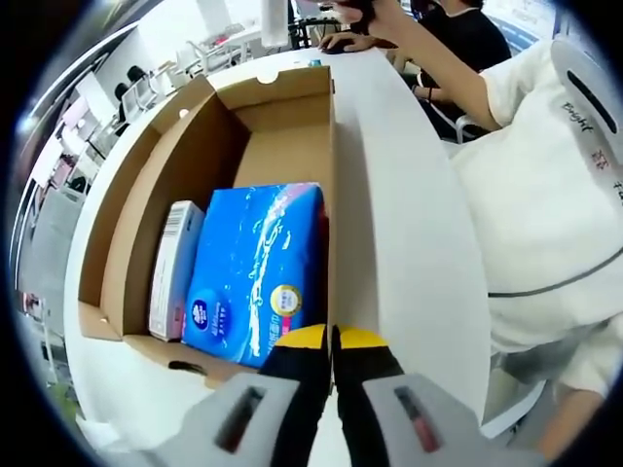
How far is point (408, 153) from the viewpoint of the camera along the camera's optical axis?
9.08 inches

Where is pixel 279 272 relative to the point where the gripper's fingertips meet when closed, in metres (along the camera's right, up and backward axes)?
(-0.026, 0.028, -0.001)

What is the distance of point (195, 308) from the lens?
0.392ft

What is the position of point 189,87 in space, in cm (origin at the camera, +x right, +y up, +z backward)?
(-18.8, 20.7, -17.7)

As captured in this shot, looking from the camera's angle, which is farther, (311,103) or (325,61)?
(325,61)

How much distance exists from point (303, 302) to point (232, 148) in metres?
0.23

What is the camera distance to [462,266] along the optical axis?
0.560 ft

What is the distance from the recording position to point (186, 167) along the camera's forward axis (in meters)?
0.17

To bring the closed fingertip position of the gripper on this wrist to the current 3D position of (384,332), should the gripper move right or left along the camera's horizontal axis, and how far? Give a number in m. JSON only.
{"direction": "right", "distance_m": 0.052}

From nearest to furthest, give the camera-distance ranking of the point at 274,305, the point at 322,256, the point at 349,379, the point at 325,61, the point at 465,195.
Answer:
the point at 349,379
the point at 274,305
the point at 322,256
the point at 465,195
the point at 325,61

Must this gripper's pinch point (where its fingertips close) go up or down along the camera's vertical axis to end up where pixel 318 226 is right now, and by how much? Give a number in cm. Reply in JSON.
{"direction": "up", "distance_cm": 5.8}

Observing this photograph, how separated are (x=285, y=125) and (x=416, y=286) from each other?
261 mm

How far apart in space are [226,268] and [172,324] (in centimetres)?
7.1

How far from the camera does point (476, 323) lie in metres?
0.15

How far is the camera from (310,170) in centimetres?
22.5

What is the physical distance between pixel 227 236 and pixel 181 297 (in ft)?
0.22

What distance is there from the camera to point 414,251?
0.18 metres

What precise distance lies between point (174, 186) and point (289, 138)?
16.0cm

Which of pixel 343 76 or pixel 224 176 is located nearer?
pixel 224 176

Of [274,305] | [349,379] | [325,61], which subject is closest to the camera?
[349,379]

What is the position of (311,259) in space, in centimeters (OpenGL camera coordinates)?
(-1.0, -1.4, -13.5)

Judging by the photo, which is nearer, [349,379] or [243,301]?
[349,379]

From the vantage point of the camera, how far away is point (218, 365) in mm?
97

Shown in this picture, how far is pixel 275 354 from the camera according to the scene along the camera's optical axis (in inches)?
2.93

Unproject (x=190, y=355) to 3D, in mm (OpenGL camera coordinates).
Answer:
(-92, -80, -100)

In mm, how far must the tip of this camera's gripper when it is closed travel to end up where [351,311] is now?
52

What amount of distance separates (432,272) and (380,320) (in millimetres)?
67
